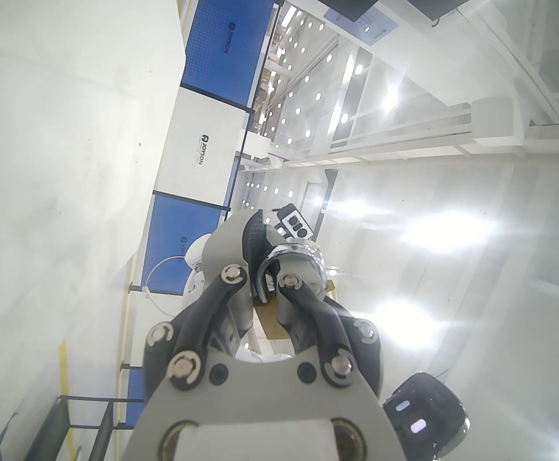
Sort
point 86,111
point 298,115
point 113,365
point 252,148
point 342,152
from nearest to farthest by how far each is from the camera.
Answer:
point 86,111 < point 113,365 < point 342,152 < point 252,148 < point 298,115

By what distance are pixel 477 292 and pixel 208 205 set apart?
18.409ft

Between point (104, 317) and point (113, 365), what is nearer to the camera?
point (104, 317)

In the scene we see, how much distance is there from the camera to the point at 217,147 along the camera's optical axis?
292.3 cm

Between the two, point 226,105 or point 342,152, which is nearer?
point 226,105

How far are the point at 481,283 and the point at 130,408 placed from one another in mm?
7521

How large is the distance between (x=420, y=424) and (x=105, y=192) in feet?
2.61

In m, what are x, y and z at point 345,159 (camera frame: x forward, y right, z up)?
(5.179, 1.864, 1.778)

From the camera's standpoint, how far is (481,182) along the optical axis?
386.7 centimetres

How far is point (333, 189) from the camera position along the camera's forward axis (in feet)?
19.04

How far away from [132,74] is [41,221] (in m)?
0.25

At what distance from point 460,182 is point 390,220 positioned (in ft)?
5.01

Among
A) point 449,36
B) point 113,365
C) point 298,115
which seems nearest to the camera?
point 449,36

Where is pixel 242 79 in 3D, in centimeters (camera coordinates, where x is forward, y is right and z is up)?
(269.3, -37.6, 200.2)

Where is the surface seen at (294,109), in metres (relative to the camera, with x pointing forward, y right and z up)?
(6.467, 0.724, 3.807)

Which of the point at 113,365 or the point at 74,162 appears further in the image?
the point at 113,365

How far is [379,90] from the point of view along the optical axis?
13.447 feet

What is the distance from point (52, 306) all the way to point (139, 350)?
4.50 meters

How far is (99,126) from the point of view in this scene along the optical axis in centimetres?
24.5

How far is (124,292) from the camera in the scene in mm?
3086

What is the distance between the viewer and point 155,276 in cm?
328.7

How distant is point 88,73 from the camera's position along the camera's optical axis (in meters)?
0.19

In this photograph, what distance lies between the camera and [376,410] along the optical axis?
52 mm
